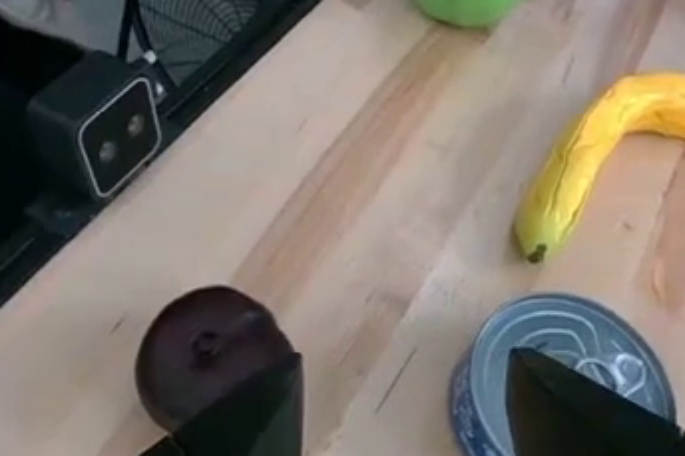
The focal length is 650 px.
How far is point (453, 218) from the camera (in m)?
0.33
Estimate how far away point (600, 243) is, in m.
0.33
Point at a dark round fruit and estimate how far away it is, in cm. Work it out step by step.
Location: (216, 339)
Opposite edges: (138, 389), (262, 307)
Apparent size = sqrt((262 - 138)^2 + (389 - 307)^2) = 149 px
Real size: about 5.0 cm
Distance = focal length * real size / apparent size = 650 * 5.0 / 149 = 21.8 cm
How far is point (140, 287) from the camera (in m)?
0.28
